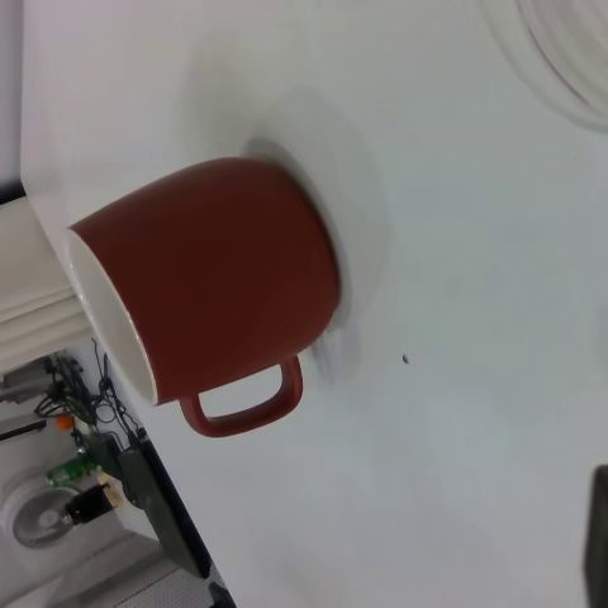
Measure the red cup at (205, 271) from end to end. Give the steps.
True size ≈ 12.6 cm
Endpoints: (160, 180), (279, 418)
Size in pixels = √((279 - 160)² + (418 - 180)²) = 266 px
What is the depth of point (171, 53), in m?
0.380
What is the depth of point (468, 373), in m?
0.284
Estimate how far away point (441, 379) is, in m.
0.302
